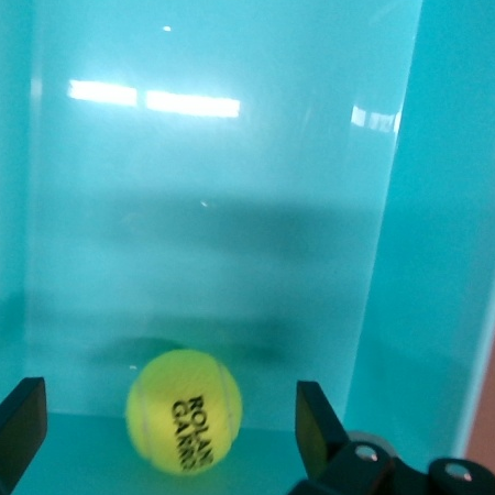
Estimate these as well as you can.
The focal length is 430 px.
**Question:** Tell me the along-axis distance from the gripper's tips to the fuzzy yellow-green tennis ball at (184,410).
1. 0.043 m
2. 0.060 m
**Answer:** 2. 0.060 m

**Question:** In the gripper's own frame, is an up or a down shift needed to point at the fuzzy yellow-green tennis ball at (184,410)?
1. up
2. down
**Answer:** 2. down

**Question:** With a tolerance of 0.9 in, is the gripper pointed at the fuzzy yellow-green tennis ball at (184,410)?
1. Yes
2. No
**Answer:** 2. No

